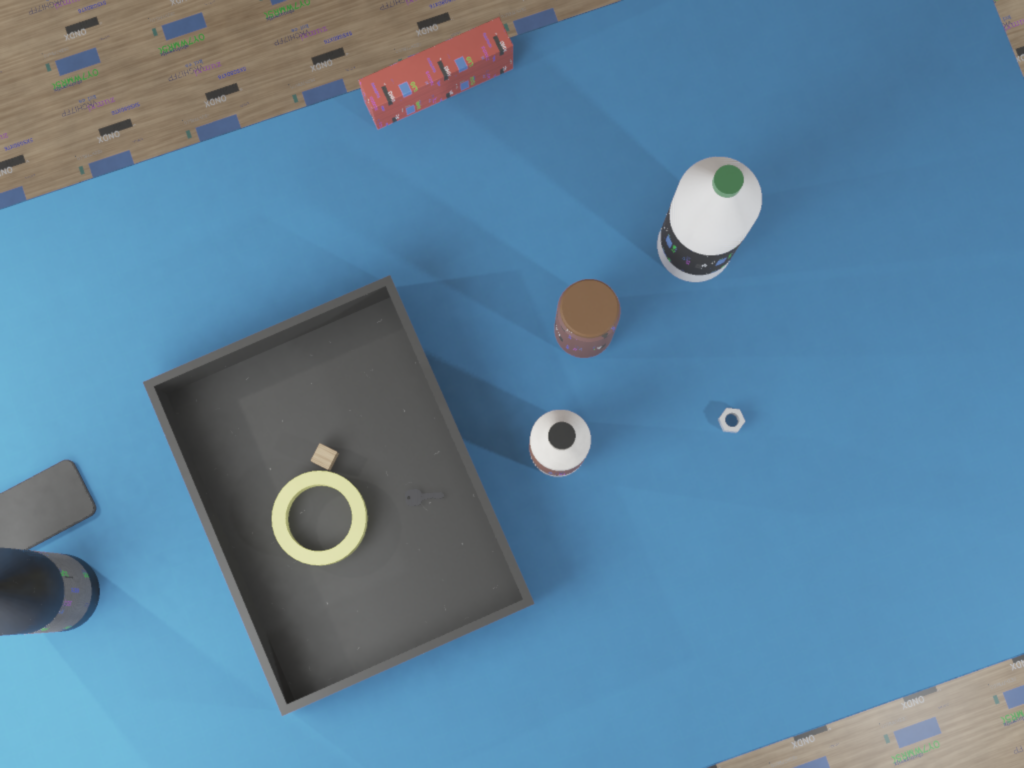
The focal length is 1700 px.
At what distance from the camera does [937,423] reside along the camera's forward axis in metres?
1.961

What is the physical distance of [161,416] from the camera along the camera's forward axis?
1.886 metres

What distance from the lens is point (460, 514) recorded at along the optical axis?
1.944m

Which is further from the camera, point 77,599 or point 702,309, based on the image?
point 702,309

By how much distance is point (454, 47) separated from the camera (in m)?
1.928

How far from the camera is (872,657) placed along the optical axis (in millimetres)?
1927

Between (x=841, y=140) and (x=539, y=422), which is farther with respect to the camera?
(x=841, y=140)

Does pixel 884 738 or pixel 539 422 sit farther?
pixel 884 738

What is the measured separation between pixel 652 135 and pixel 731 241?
0.281m

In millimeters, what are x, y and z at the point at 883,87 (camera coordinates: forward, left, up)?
(2012, -440, 351)

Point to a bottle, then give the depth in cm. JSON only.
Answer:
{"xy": [708, 218], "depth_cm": 172.9}

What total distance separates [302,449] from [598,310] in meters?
0.389

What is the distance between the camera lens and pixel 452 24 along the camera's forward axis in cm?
290.0

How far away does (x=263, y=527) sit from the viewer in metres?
1.942

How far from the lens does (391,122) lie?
2001 mm

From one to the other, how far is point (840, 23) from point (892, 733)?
1.253m

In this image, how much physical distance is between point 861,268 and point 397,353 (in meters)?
0.550

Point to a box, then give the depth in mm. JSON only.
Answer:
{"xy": [437, 73], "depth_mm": 1924}

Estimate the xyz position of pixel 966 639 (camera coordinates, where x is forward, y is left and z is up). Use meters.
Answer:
(1.930, -0.516, -0.290)
